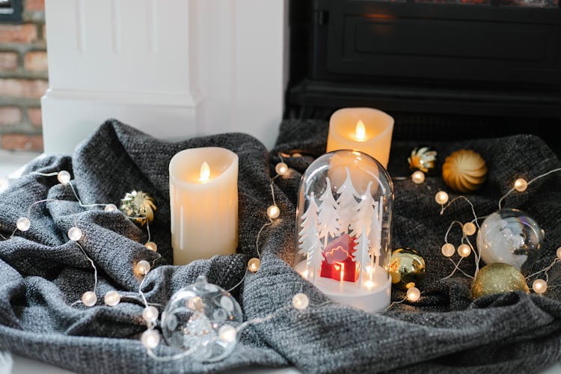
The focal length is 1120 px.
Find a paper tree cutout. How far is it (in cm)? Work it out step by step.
Pixel: (311, 237)
Edges: (311, 193), (314, 277)
Size in the image = √((314 − 311)² + (277 − 193)²) = 84 px
Physical size ≈ 8.9 cm
Distance from the camera = focal length × physical size ÷ size in the image = 1120 × 8.9 ÷ 84 = 118.7 cm
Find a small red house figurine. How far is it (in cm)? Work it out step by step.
Pixel: (340, 260)
Edges: (339, 280), (342, 235)
Size in the image = √((342 − 339)² + (280 − 235)²) = 45 px
Physical size ≈ 4.7 cm
Distance from the camera = focal length × physical size ÷ size in the image = 1120 × 4.7 ÷ 45 = 117.0 cm
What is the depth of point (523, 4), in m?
1.48
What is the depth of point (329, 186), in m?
1.18
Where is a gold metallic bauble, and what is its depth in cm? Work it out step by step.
Pixel: (498, 280)
Edges: (472, 283), (523, 277)
Size in the image = √((523 − 472)² + (283 − 277)²) = 51 px
Physical size ≈ 5.4 cm
Distance from the camera = focal length × physical size ÷ size in the image = 1120 × 5.4 ÷ 51 = 118.6 cm
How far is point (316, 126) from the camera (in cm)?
149.9
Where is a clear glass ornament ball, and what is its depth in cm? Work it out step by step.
Pixel: (202, 321)
Edges: (176, 292), (230, 353)
Size in the image = √((230 − 176)² + (353 − 292)²) = 81 px
Physical size ≈ 7.7 cm
Distance from the camera = focal length × physical size ÷ size in the image = 1120 × 7.7 ÷ 81 = 106.5 cm
